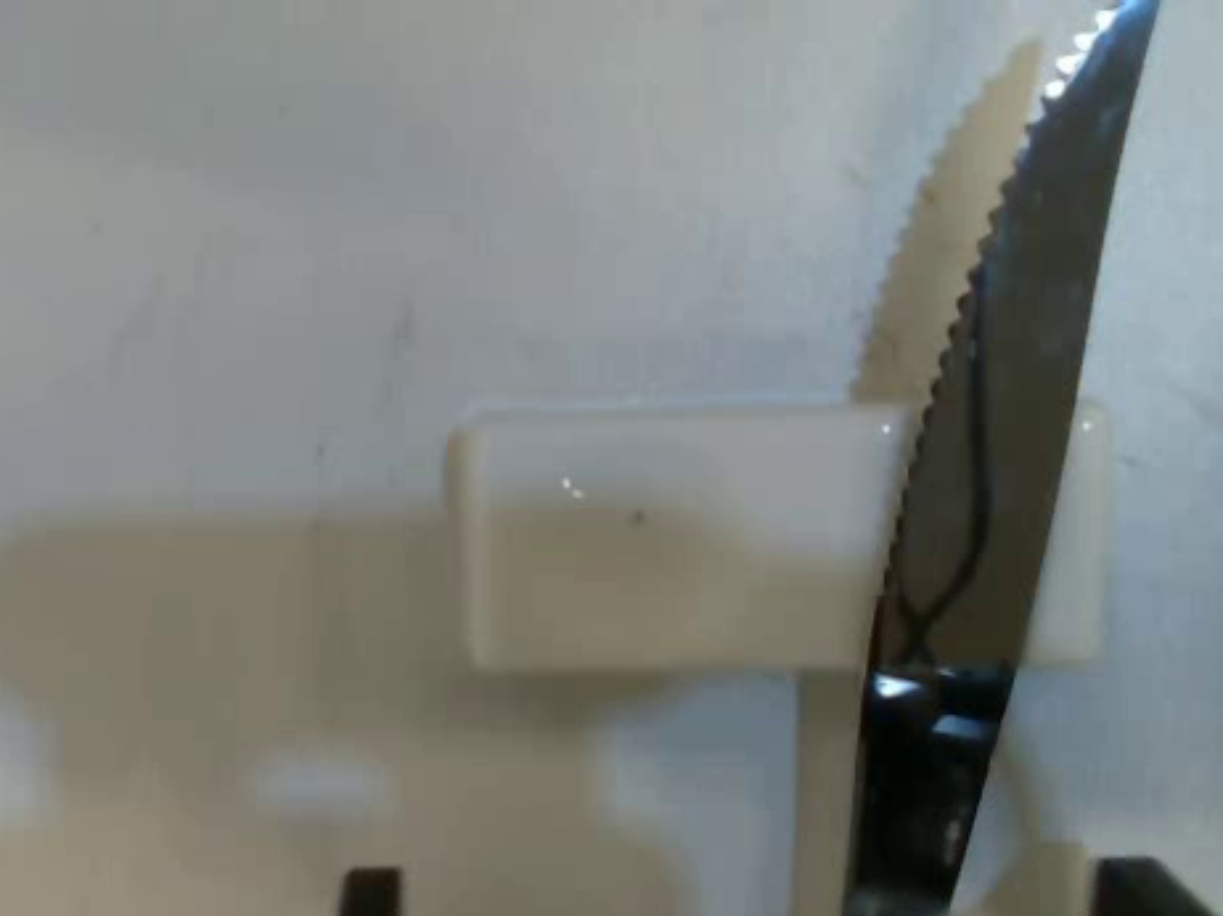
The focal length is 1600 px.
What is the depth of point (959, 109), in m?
0.199
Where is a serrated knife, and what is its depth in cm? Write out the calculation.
Location: (975, 528)
Opposite edges: (886, 558), (1035, 592)
Size in pixels = sqrt((1035 - 886)**2 + (592 - 558)**2) = 153 px
Real size ~ 1.7 cm
Distance = focal length * real size / size in pixels = 1600 * 1.7 / 153 = 17.8 cm
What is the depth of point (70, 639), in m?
0.219
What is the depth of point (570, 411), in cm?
20.6
